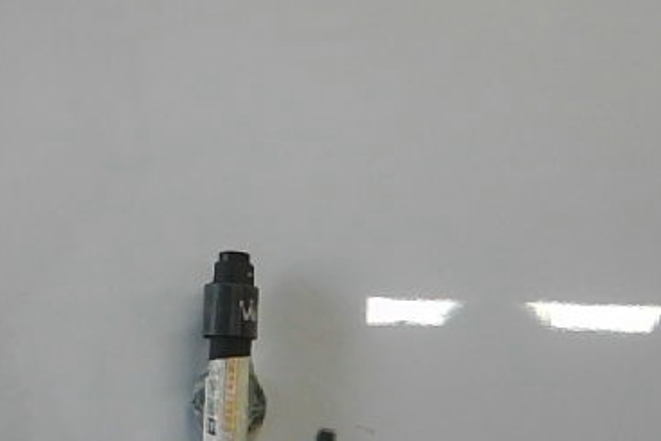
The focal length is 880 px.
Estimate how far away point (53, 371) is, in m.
0.36
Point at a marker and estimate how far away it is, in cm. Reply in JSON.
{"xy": [229, 296], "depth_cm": 33.7}
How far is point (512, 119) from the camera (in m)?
0.37
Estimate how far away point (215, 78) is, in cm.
37.4
